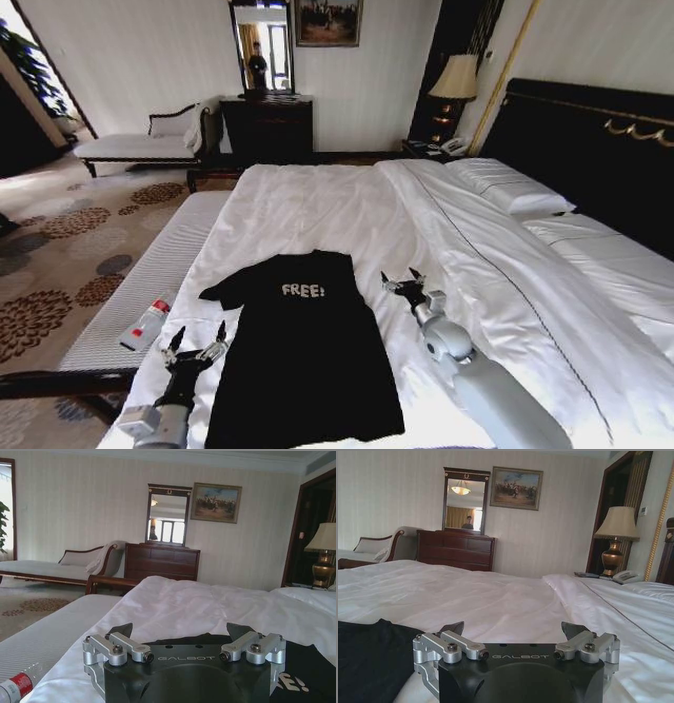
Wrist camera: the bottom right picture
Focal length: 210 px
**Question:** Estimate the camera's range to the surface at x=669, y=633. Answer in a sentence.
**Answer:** The distance from the camera to the surface at x=669, y=633 is 57 cm.

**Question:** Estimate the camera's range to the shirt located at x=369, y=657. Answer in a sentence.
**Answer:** The distance from the camera to the shirt located at x=369, y=657 is 40 cm.

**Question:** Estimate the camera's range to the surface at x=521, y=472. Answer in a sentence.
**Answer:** The distance from the camera to the surface at x=521, y=472 is 327 cm.

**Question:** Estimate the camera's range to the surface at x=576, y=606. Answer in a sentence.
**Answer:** The distance from the camera to the surface at x=576, y=606 is 83 cm.

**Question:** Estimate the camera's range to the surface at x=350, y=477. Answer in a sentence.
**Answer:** The distance from the camera to the surface at x=350, y=477 is 339 cm.

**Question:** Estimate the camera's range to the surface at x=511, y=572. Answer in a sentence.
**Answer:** The distance from the camera to the surface at x=511, y=572 is 358 cm.

